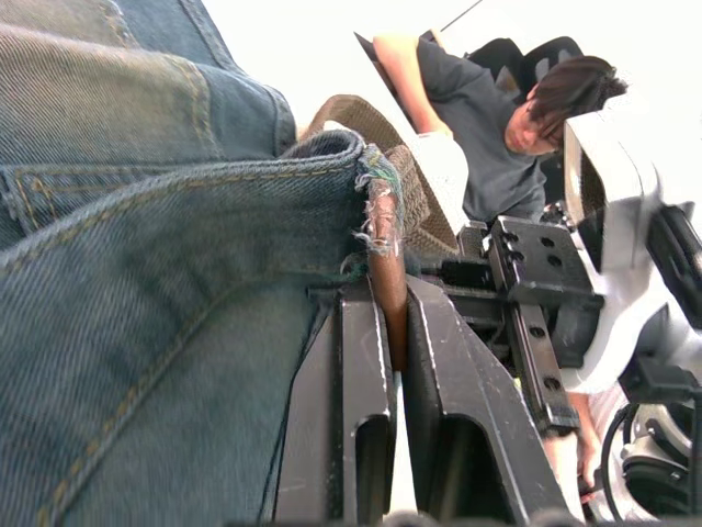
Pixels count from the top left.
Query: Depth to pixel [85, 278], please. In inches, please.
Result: About 3.7 in.
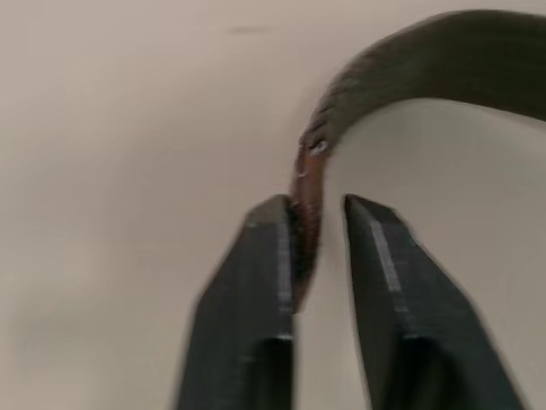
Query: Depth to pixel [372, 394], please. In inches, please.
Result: About 2.9 in.
